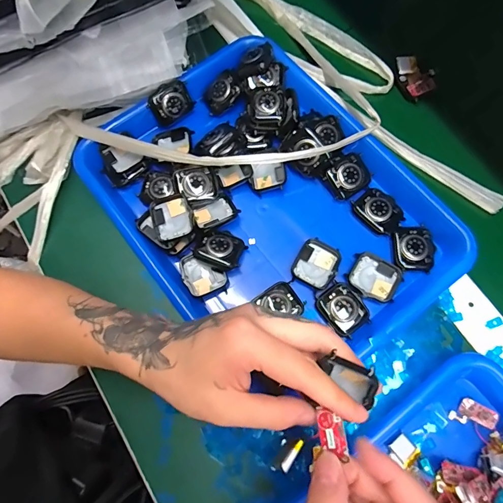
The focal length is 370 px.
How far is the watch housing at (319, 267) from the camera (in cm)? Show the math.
Edges: (327, 244), (306, 284)
Real span ~ 4.2 cm
Span in the image = sqrt((327 - 306)**2 + (284 - 244)**2) = 45 px
Depth = focal length * real span / span in the image = 370 * 4.2 / 45 = 34.5 cm
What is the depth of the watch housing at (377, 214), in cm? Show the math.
Edges: (359, 196), (396, 229)
Real span ~ 4.8 cm
Span in the image = sqrt((396 - 359)**2 + (229 - 196)**2) = 50 px
Depth = focal length * real span / span in the image = 370 * 4.8 / 50 = 35.5 cm
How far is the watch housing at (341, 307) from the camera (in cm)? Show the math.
Edges: (325, 289), (359, 327)
Real span ~ 4.6 cm
Span in the image = sqrt((359 - 325)**2 + (327 - 289)**2) = 51 px
Depth = focal length * real span / span in the image = 370 * 4.6 / 51 = 33.4 cm
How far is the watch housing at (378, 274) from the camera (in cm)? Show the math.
Edges: (352, 266), (396, 289)
Real span ~ 4.6 cm
Span in the image = sqrt((396 - 352)**2 + (289 - 266)**2) = 50 px
Depth = focal length * real span / span in the image = 370 * 4.6 / 50 = 34.0 cm
